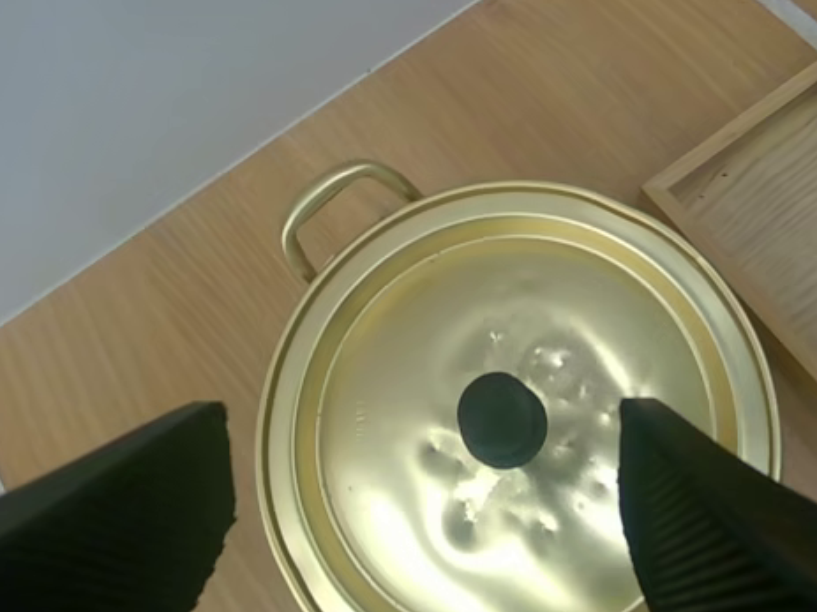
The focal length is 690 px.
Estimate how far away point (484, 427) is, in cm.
19.9
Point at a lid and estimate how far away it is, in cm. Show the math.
Location: (457, 362)
Edge pixels: (260, 431), (777, 431)
Size in the image = 777 − 260 = 517 px
Actual size ≈ 16.9 cm
Distance from the camera = focal length × actual size / size in the image = 690 × 16.9 / 517 = 22.6 cm
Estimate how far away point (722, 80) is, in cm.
34.0
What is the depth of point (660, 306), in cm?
23.5
